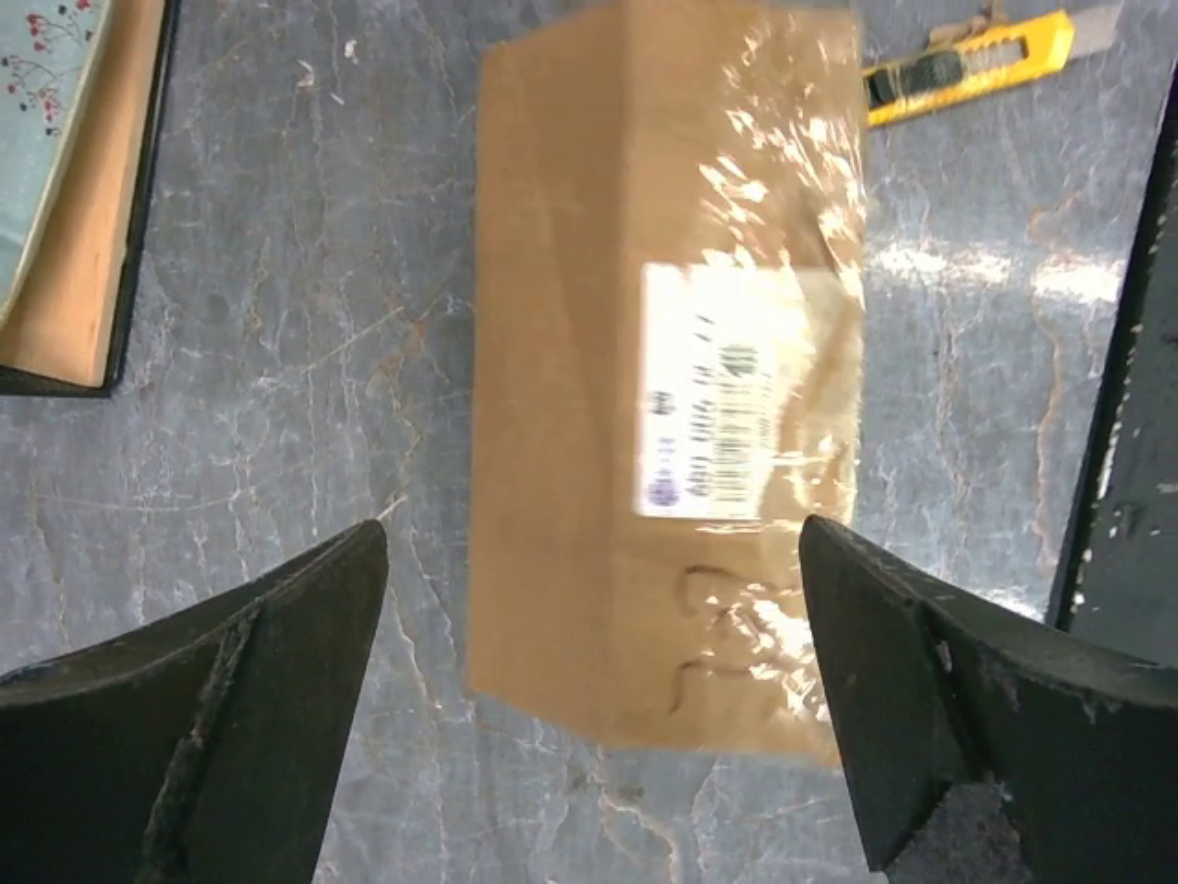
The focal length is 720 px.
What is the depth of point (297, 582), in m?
0.111
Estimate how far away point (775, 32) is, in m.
0.210
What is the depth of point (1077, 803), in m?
0.065
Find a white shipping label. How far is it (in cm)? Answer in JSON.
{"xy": [726, 330], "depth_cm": 21.2}
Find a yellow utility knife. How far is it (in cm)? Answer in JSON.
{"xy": [1007, 56], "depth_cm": 28.6}
